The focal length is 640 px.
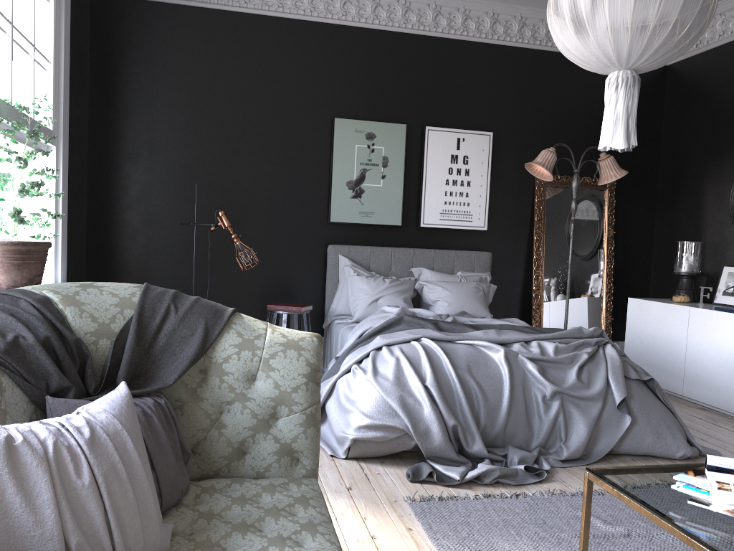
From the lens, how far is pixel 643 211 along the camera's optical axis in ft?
24.2

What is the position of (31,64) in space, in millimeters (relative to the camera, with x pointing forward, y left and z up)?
(3947, 2081, 1385)

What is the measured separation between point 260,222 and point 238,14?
203cm

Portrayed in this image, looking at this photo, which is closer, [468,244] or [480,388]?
[480,388]

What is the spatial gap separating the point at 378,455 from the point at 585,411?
1386 mm

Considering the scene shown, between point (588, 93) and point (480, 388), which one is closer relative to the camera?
point (480, 388)

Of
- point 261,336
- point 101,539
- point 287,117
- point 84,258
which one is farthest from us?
point 287,117

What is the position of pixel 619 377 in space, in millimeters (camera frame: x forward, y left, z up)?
(4258, -1693, -594)

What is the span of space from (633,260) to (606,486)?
5.79 meters

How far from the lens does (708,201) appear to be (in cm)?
661

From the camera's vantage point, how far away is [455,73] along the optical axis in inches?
266

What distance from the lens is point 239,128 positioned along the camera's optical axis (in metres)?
6.30

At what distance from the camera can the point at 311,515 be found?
2097mm

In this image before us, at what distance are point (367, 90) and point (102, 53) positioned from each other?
2560 millimetres

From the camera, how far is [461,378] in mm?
4067

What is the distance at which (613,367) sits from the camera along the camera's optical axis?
169 inches

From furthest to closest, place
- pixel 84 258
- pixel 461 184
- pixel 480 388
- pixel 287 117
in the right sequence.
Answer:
pixel 461 184 > pixel 287 117 > pixel 84 258 > pixel 480 388

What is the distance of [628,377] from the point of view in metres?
4.37

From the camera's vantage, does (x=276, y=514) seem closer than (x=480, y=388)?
Yes

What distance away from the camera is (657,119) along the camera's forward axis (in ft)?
24.0

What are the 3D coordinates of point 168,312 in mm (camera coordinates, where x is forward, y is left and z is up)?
(2391, 746, -91)

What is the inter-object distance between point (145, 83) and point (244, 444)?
15.6 feet

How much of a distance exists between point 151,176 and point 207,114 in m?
0.81
